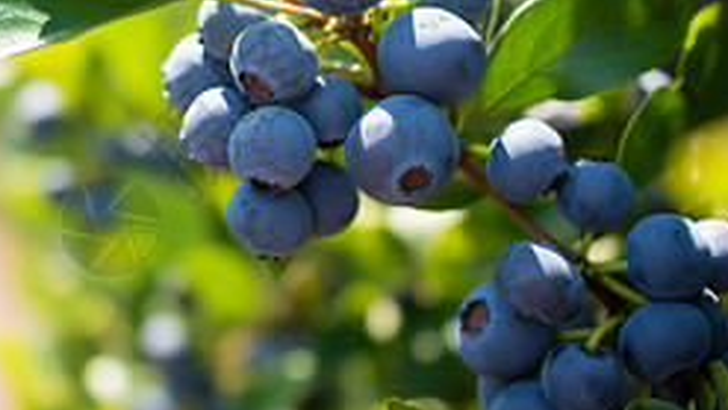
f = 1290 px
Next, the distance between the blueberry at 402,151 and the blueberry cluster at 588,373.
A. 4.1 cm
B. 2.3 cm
A
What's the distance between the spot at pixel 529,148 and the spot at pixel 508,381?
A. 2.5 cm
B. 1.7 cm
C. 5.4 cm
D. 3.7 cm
D
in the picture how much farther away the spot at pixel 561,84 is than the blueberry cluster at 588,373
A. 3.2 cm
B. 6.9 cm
A
